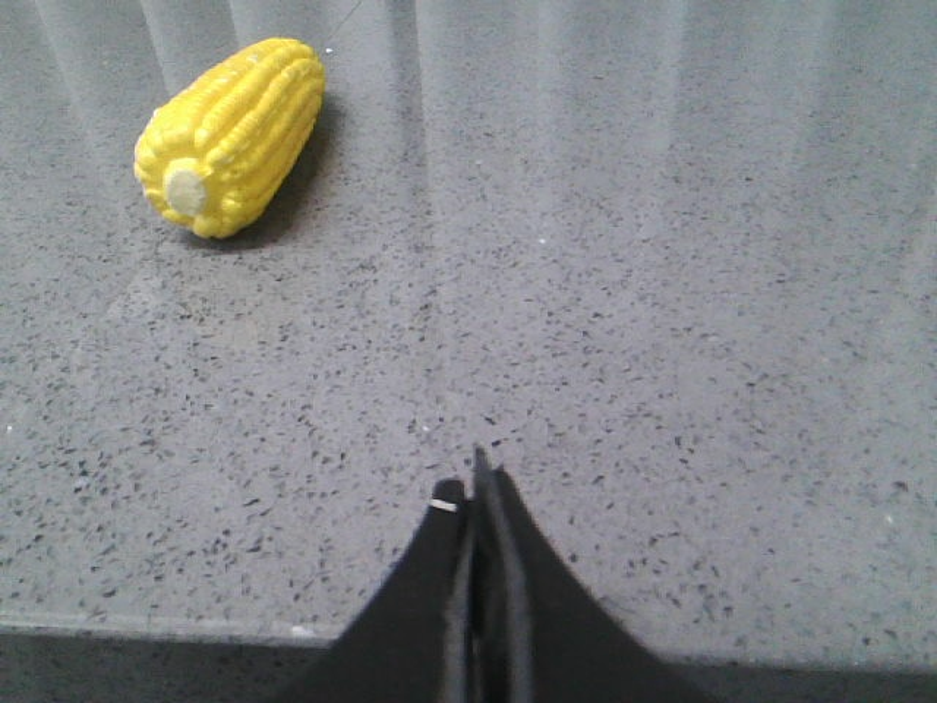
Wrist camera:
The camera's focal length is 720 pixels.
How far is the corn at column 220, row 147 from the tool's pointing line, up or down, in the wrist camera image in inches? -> up: 1.7
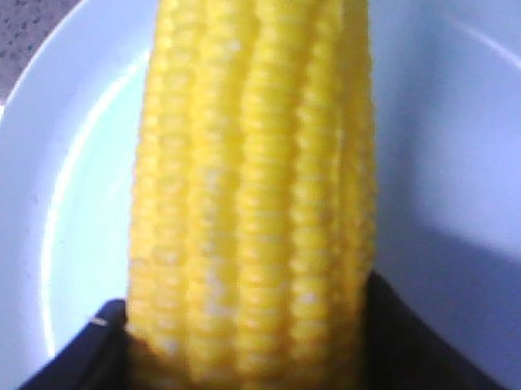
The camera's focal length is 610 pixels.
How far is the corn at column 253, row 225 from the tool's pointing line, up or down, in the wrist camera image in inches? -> up: 1.2
